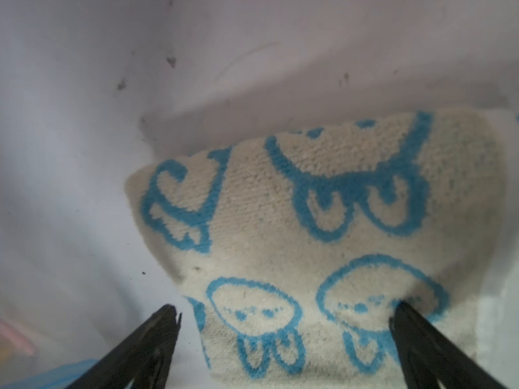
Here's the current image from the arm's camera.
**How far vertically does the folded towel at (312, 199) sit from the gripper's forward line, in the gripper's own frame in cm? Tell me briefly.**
About 5.0 cm up.

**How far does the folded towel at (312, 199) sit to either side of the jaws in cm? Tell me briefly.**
About 0.9 cm to the right, I think.

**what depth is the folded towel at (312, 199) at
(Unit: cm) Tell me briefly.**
About 7.7 cm from the camera.

